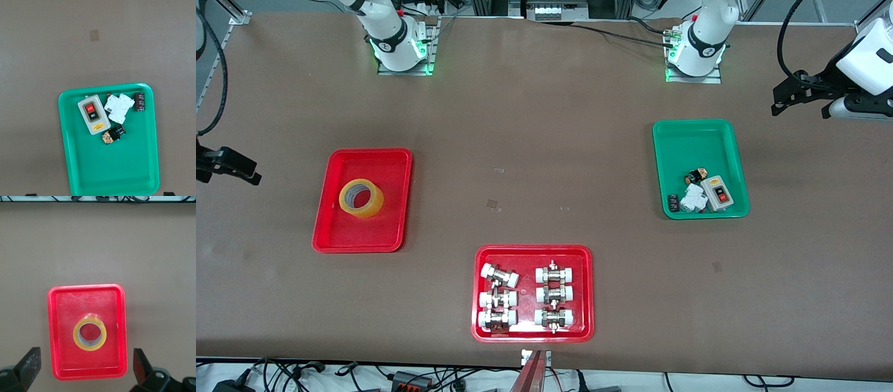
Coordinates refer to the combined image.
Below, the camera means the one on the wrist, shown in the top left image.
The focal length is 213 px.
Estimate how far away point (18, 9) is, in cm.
57.5
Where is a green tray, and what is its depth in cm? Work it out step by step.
Position in the image: (114, 175)
Edge pixels: (64, 147), (157, 137)
Span in the image = √((157 − 64)² + (147 − 137)²) = 94 px
Physical span ≈ 26.7 cm
Depth = focal length × physical span / span in the image = 213 × 26.7 / 94 = 60.5 cm
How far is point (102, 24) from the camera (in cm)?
58.3
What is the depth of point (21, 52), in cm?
59.2
